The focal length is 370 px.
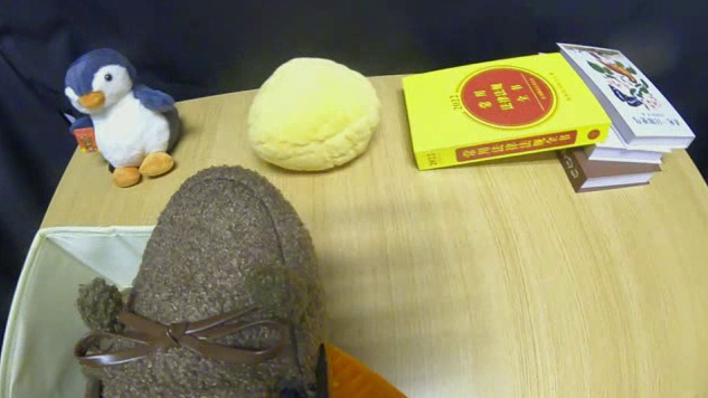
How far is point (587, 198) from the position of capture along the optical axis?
0.428 metres

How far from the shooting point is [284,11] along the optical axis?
545mm

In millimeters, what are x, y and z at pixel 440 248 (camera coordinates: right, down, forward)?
(98, 64, 403)

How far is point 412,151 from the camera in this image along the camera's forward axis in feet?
1.618

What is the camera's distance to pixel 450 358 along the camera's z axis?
1.074 ft

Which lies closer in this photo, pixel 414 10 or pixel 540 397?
pixel 540 397

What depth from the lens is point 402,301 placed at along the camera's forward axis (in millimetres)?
369

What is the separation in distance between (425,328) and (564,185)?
0.290 m

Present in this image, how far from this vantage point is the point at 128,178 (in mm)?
469

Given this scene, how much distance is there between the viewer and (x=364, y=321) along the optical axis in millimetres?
357

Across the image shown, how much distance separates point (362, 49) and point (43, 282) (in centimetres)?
62.1

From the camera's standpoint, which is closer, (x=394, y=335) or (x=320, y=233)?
(x=394, y=335)

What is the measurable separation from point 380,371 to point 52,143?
0.923 meters

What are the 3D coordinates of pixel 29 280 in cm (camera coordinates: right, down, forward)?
(-27.3, 8.1, 21.5)

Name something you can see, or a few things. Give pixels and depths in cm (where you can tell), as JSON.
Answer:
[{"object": "penguin toy", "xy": [124, 113], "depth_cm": 41.6}, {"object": "brown fleece shoe", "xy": [208, 297]}, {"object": "open storage box", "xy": [35, 363], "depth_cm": 19.8}, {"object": "bench", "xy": [531, 286], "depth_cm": 36.5}, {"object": "books", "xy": [544, 107], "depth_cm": 41.9}]

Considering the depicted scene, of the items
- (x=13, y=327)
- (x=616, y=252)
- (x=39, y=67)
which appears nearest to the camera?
(x=13, y=327)

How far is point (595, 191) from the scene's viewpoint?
0.435 metres

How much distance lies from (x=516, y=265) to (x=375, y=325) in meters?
0.175
